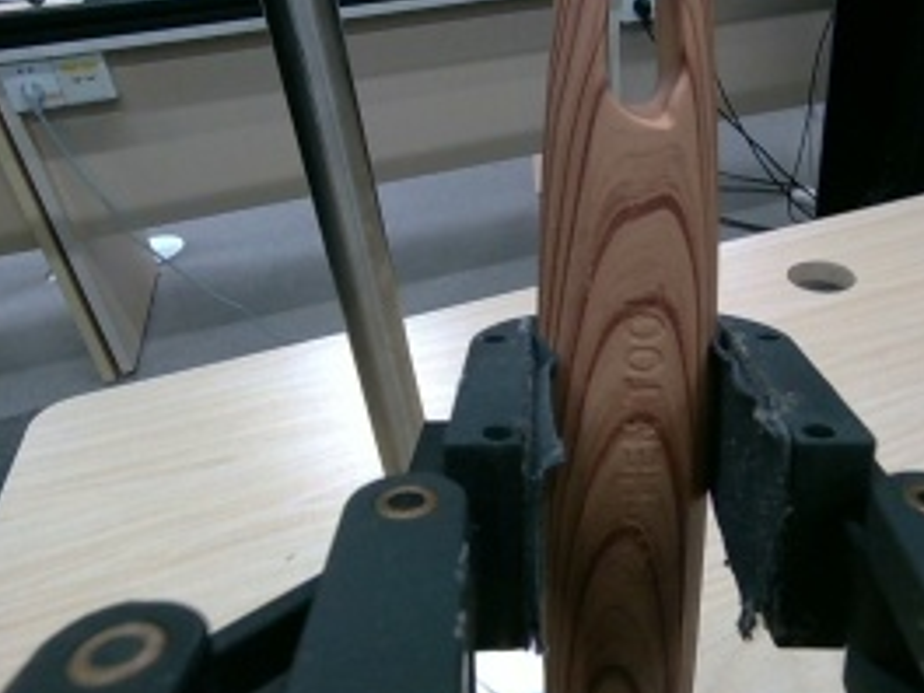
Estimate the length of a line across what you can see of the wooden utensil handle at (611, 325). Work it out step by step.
True size ≈ 2.3 cm
Edge pixels: (540, 325), (712, 325)
Size in the image = 712 - 540 = 172 px
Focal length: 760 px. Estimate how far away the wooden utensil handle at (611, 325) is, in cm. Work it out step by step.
Depth = focal length · true size / size in the image = 760 · 2.3 / 172 = 10.2 cm
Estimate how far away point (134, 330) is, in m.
1.71
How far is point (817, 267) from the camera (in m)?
0.57
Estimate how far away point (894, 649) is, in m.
0.07
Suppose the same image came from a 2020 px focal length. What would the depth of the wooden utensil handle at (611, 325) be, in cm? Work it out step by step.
Depth = focal length · true size / size in the image = 2020 · 2.3 / 172 = 27.0 cm
